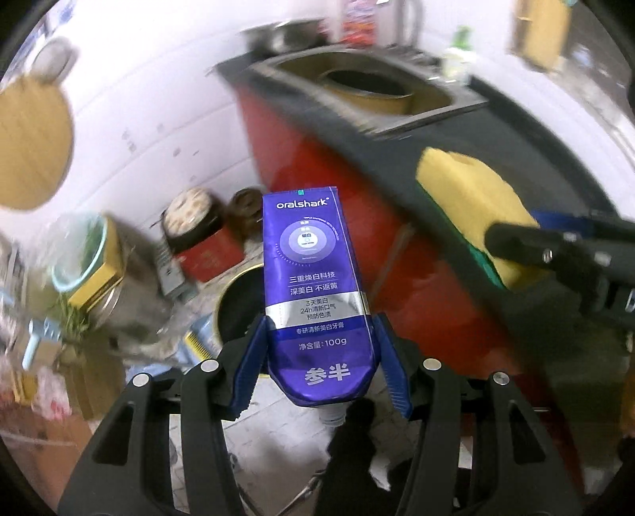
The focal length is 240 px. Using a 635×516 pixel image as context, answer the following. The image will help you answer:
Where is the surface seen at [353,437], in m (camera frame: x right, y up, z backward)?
(0.110, -0.573, -0.621)

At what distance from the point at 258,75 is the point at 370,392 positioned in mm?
1091

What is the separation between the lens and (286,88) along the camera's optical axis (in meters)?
0.411

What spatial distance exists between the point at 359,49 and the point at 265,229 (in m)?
0.775

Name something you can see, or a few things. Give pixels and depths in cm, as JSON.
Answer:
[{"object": "sponge", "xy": [468, 210], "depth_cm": 11.5}, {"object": "red box", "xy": [206, 254], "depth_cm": 91.4}, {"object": "purple toothpaste tube", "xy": [314, 286], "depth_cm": 12.6}, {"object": "round dark bin", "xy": [234, 302], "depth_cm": 54.7}]

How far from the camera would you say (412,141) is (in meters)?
0.319

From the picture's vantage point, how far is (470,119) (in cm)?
36.6

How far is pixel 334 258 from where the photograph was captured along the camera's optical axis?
0.443 ft

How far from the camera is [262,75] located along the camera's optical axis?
0.460 m

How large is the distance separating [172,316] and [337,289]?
107.7 centimetres

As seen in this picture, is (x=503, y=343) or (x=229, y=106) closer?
(x=503, y=343)

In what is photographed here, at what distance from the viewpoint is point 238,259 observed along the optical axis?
42.25 inches

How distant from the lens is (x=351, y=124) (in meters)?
0.336

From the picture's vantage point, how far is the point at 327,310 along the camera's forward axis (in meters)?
0.118

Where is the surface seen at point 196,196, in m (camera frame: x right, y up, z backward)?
(-0.477, 0.240, -0.844)

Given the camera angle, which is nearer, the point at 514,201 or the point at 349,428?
the point at 514,201

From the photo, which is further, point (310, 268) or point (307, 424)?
point (307, 424)

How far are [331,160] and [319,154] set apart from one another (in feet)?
0.143
